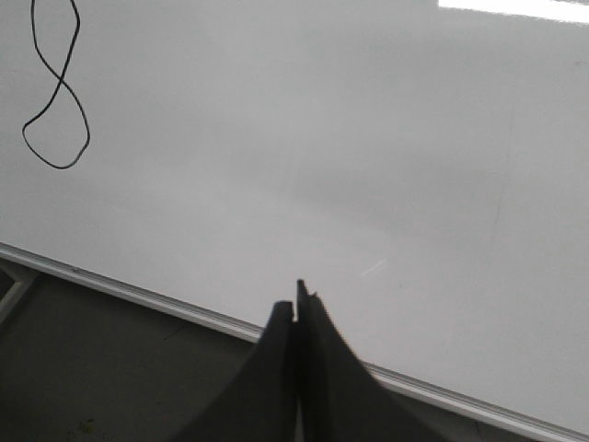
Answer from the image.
Measured from the camera, is the spot at (100,319) farther than the spot at (279,97)? Return a boolean.

True

